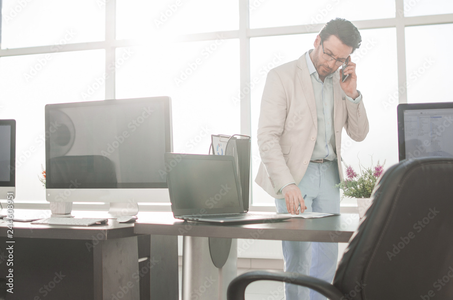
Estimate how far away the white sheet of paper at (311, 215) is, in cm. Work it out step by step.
Opposite edges: (278, 214), (338, 214)
True size ≈ 24.2 cm
Size in the image = 338 − 278 = 60 px
Focal length ≈ 400 px
Distance from the camera = focal length × true size ÷ size in the image = 400 × 24.2 ÷ 60 = 161.3 cm
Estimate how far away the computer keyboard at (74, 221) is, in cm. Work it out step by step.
Opposite edges: (34, 221), (106, 222)
True size ≈ 27.9 cm
Size in the image = √((106 − 34)² + (222 − 221)²) = 72 px
Distance from the camera = focal length × true size ÷ size in the image = 400 × 27.9 ÷ 72 = 155.0 cm
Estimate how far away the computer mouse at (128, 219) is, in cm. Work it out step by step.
Opposite edges: (116, 219), (137, 218)
True size ≈ 8.3 cm
Size in the image = √((137 − 116)² + (219 − 218)²) = 21 px
Distance from the camera = focal length × true size ÷ size in the image = 400 × 8.3 ÷ 21 = 158.1 cm
